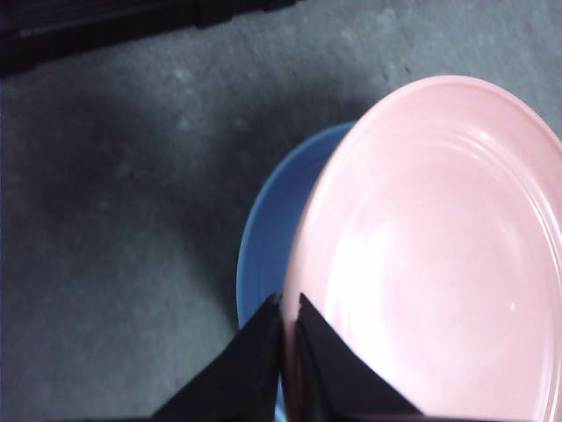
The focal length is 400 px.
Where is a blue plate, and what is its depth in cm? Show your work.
Location: (272, 223)
Edges: (238, 317), (316, 134)
Span in pixels = sqrt((316 - 238)^2 + (317 - 134)^2) = 199 px
Physical span: about 10.9 cm
Depth = focal length * physical span / span in pixels = 400 * 10.9 / 199 = 21.9 cm
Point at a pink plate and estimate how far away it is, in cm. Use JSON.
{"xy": [428, 243], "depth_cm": 18.7}
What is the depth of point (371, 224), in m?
0.171
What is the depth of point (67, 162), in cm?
21.2
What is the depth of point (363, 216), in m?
0.170
